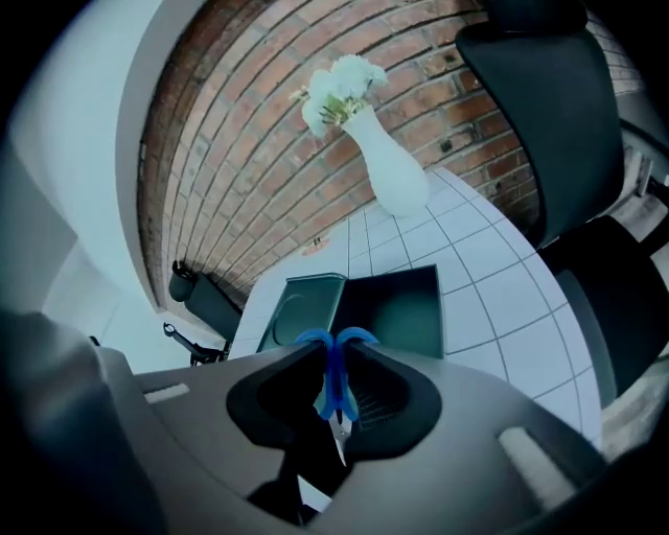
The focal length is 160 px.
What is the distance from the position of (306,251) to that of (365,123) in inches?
15.21

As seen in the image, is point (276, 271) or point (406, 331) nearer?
point (406, 331)

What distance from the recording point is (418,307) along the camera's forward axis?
0.135m

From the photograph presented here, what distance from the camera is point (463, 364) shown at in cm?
11.6

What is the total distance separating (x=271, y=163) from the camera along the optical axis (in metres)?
0.344

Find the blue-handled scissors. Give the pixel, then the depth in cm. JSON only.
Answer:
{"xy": [335, 368], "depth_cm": 10.3}

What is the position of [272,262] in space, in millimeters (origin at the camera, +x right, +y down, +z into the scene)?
(-269, -3, 632)

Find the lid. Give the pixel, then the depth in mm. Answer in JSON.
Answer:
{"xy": [301, 310], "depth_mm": 218}

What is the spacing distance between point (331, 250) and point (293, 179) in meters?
0.214

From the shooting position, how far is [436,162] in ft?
0.996

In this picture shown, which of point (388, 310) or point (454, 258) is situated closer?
point (388, 310)

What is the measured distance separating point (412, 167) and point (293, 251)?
0.466m

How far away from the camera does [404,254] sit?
0.816ft

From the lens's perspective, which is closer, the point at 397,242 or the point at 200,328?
the point at 397,242

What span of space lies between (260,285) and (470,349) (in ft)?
2.234

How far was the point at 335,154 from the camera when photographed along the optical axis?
1.063 ft

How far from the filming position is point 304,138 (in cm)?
29.9

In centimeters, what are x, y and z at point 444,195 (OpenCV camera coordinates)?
(20.6, -12.8, 25.1)

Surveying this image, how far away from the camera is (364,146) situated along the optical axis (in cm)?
22.1
